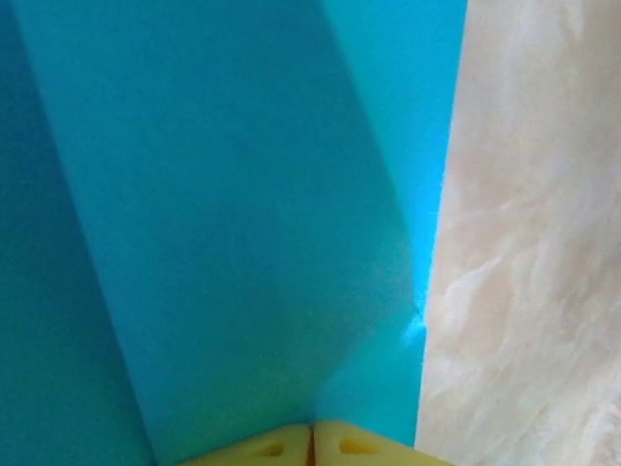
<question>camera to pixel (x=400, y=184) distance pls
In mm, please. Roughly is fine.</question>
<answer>88</answer>
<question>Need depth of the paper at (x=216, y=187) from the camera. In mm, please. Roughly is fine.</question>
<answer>66</answer>
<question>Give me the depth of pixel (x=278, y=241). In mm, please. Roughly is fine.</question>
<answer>75</answer>
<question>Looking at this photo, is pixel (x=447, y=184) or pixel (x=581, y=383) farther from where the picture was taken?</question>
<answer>pixel (x=581, y=383)</answer>
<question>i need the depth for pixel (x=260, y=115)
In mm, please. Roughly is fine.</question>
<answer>67</answer>
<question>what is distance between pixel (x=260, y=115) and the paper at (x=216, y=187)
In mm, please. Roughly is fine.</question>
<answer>10</answer>
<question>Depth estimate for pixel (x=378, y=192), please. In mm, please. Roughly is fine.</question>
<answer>85</answer>
